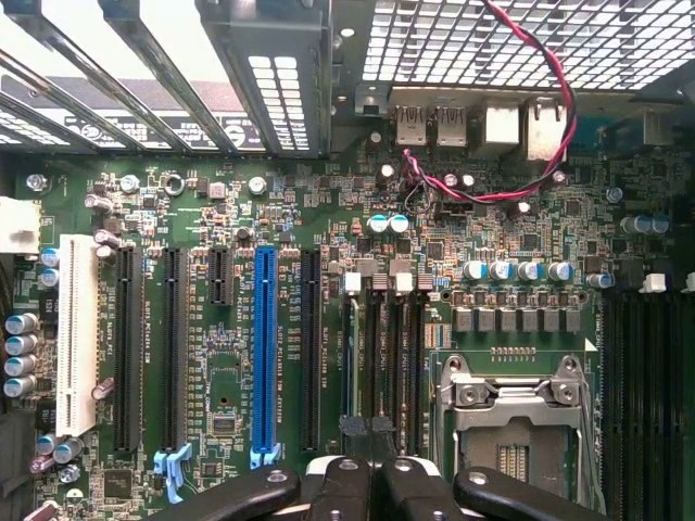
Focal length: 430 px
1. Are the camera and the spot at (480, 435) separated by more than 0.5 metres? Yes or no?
No.
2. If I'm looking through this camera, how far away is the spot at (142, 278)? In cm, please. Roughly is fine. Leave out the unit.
20
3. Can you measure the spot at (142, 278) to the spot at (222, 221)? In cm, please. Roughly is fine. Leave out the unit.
4
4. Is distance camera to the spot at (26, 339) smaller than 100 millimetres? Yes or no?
No.
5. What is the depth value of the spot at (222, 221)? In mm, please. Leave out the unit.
199
